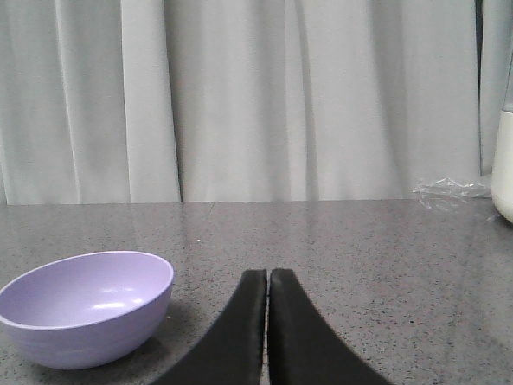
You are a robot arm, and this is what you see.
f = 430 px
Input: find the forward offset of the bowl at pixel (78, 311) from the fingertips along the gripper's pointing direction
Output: 22.1 cm
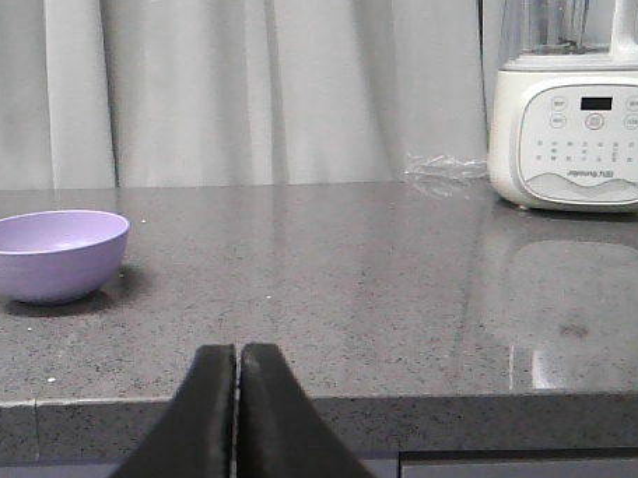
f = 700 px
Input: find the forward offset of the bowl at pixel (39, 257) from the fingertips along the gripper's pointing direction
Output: 38.3 cm
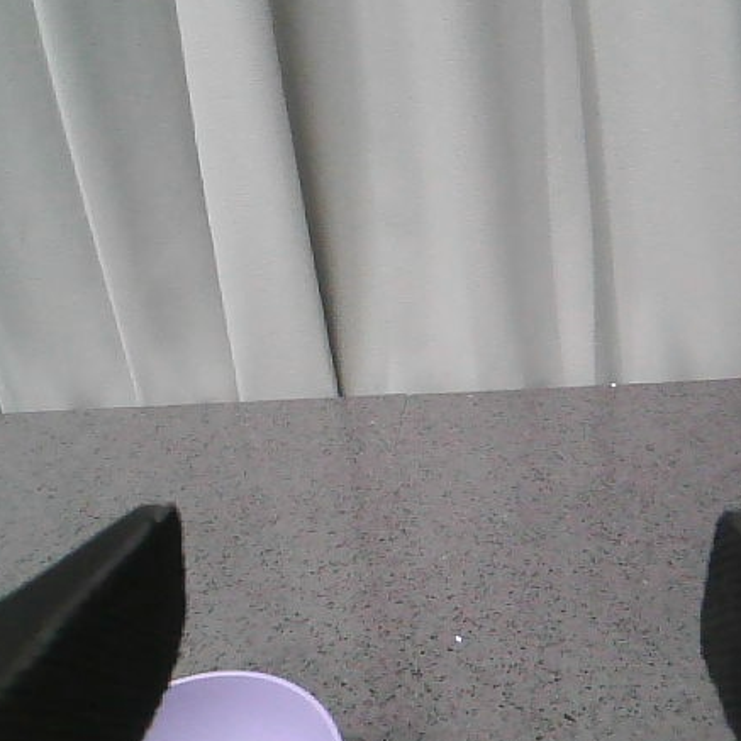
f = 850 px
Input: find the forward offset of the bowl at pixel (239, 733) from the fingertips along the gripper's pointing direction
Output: 21.0 cm
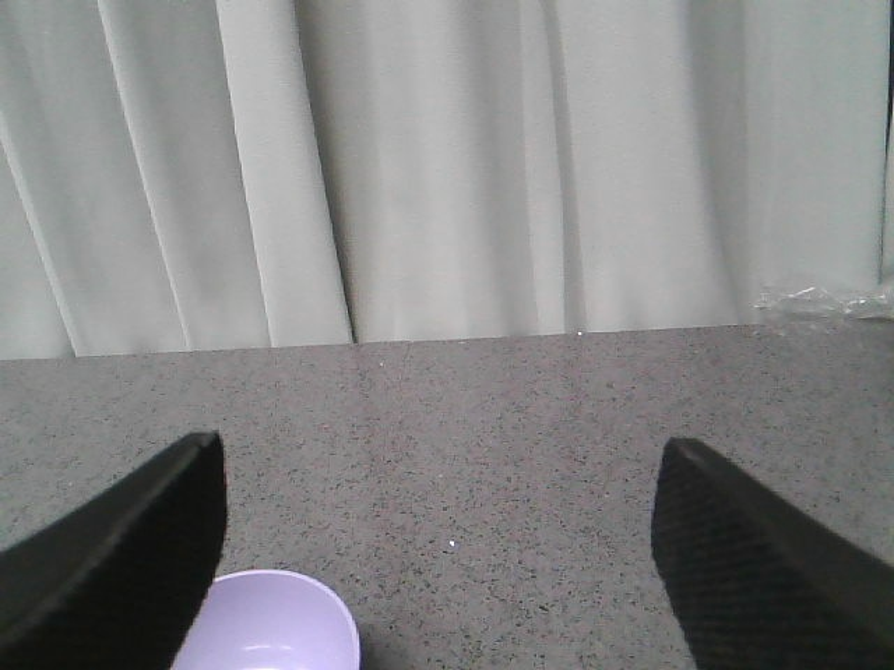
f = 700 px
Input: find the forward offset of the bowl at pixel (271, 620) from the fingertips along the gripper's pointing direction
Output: 20.9 cm
